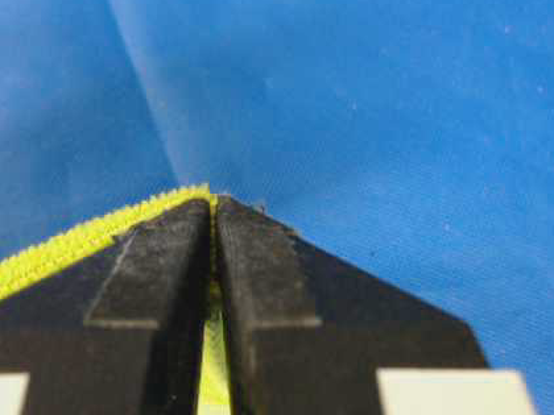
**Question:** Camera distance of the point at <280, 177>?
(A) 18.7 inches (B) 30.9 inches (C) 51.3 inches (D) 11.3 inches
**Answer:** D

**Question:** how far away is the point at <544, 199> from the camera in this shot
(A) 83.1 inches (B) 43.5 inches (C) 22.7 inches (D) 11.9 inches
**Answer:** D

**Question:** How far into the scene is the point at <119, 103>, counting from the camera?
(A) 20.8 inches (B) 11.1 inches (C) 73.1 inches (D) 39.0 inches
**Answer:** B

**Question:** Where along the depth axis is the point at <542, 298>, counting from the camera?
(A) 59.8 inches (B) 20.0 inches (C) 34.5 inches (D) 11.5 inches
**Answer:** D

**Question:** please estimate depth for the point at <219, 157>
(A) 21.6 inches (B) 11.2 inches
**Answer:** B

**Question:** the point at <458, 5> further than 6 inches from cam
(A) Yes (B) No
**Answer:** A

